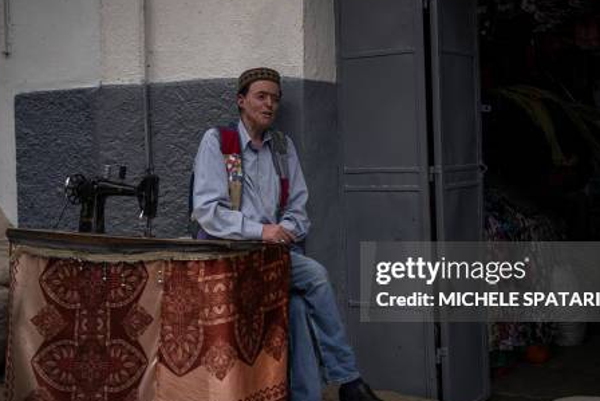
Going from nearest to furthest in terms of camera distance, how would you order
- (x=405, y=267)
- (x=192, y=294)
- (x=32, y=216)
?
(x=192, y=294)
(x=405, y=267)
(x=32, y=216)

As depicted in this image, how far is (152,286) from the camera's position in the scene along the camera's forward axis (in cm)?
408

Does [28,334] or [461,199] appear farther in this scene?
[461,199]

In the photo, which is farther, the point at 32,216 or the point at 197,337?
the point at 32,216

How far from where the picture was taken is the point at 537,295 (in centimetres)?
643

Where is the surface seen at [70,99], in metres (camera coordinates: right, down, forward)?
(-1.59, -0.70, 5.87)

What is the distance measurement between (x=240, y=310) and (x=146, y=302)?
0.46m

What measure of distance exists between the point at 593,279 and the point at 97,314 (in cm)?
429

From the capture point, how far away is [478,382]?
550cm

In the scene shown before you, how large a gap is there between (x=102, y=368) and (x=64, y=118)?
2.31 m

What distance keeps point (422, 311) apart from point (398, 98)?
50.7 inches

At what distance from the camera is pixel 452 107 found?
204 inches

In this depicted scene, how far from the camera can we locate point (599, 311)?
23.9 ft

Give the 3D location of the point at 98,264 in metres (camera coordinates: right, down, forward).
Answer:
(-1.00, 0.32, 4.19)

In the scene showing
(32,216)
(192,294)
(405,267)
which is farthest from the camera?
(32,216)

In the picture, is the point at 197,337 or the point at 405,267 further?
the point at 405,267

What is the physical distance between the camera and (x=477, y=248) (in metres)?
5.49

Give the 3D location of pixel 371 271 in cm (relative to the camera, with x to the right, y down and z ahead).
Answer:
(44, 44, 524)

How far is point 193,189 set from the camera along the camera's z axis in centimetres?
441

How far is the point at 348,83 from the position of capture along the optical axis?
17.3 feet

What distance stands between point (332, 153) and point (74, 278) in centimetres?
179

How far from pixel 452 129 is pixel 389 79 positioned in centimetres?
49

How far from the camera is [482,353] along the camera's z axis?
5.54m
